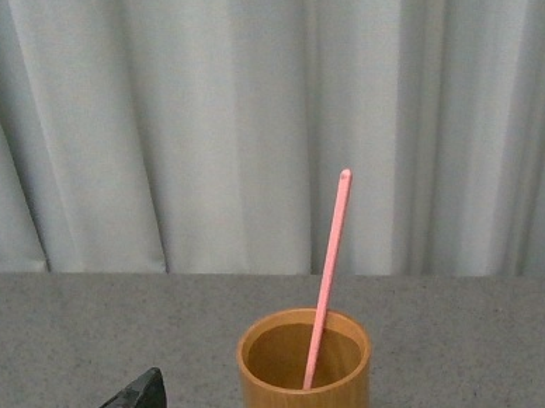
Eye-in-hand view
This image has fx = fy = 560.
- farther of pixel <313, 202> and pixel <510, 396>: pixel <313, 202>
- 3D dist pixel <243, 21> to pixel <423, 219>: 0.30 meters
- pixel <493, 285> camera distance: 0.61 meters
- pixel <243, 21> z-depth: 0.53 meters
- pixel <423, 219> z-depth: 0.65 meters
- pixel <311, 396> camera range: 0.30 meters
- pixel <544, 281> camera range: 0.62 meters
